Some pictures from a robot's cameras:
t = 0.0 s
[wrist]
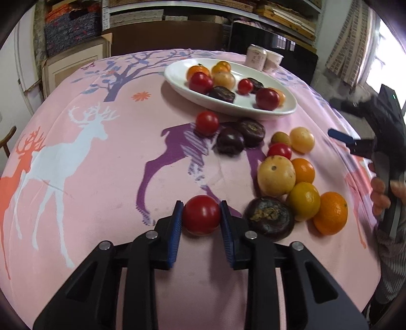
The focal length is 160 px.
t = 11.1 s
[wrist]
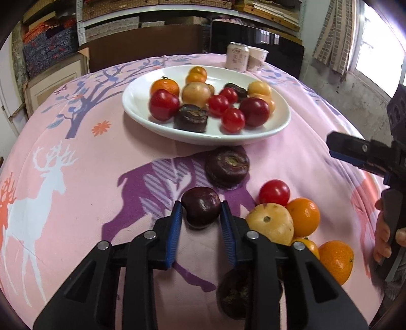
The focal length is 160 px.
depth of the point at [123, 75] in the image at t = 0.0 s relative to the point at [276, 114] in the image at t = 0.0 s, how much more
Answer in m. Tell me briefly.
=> Around 0.106 metres, I think.
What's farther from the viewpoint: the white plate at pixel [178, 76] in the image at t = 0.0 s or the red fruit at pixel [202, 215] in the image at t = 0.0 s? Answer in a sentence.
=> The white plate is more distant.
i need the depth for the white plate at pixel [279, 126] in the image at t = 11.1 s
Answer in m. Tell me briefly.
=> Depth: 0.158 metres.
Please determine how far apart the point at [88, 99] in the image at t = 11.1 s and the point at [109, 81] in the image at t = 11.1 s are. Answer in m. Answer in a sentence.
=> It comes to 0.088 metres.
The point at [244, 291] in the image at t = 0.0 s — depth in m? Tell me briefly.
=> Roughly 0.091 metres from the viewpoint.
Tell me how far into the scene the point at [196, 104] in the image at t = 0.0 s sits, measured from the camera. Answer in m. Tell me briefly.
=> Approximately 0.233 metres.
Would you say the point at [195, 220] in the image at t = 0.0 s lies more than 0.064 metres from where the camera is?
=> Yes
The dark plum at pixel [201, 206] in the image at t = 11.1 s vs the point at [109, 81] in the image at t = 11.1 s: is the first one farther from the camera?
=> No
